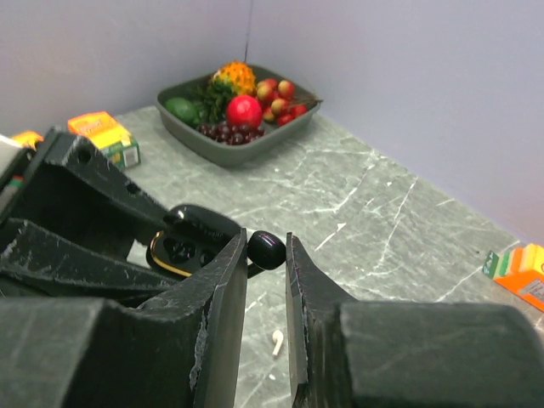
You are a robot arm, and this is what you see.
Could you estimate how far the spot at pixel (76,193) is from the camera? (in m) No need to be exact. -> Looks like 0.18 m.
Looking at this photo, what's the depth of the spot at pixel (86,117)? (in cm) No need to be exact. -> Its depth is about 61 cm.
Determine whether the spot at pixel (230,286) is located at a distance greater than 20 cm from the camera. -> No
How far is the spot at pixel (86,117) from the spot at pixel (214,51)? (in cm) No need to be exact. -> That's roughly 39 cm.
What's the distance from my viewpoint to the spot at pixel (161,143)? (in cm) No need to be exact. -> Depth: 68 cm.
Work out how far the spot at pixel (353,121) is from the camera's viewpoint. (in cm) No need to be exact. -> The spot at pixel (353,121) sits about 84 cm away.
